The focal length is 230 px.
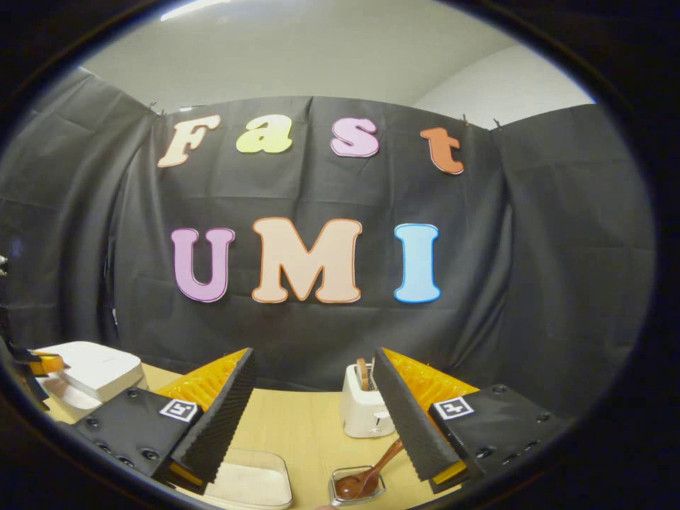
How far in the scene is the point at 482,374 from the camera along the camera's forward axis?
2.577 ft

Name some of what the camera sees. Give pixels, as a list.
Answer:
- wooden spoon [368, 474]

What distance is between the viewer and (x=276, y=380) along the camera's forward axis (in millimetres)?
742

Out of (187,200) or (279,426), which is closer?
(279,426)

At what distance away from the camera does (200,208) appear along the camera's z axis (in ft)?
2.491

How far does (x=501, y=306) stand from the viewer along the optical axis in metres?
0.829

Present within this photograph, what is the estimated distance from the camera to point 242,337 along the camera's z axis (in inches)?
29.32

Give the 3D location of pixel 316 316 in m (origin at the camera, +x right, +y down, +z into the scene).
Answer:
(-0.081, 0.246, 0.778)

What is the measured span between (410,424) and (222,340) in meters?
0.870

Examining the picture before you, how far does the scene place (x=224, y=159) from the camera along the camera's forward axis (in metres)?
0.781

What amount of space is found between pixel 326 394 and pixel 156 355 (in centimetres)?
73.0

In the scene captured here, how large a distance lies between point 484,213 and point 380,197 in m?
0.494

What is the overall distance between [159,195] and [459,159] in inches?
54.36

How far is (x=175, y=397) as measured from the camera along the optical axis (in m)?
0.062

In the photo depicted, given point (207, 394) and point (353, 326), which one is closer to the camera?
point (207, 394)

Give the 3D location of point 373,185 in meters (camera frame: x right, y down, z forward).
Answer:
(0.134, -0.304, 0.839)

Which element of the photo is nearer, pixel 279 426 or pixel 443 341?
pixel 279 426

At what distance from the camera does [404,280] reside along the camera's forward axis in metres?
0.816
